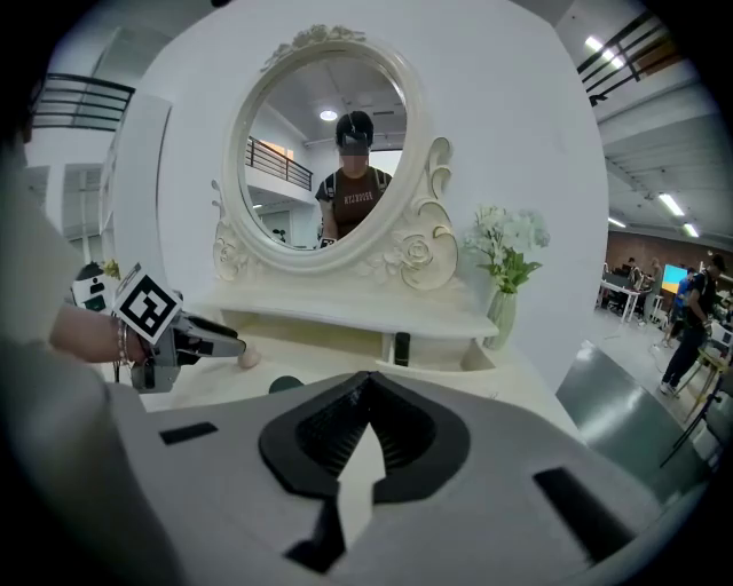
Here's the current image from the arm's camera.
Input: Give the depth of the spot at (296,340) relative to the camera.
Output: 14.1 in or so.
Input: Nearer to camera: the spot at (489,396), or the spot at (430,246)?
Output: It looks like the spot at (489,396) is nearer.
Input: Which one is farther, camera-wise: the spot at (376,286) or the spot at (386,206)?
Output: The more distant is the spot at (376,286).
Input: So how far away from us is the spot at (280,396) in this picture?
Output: The depth is 2.8 in.
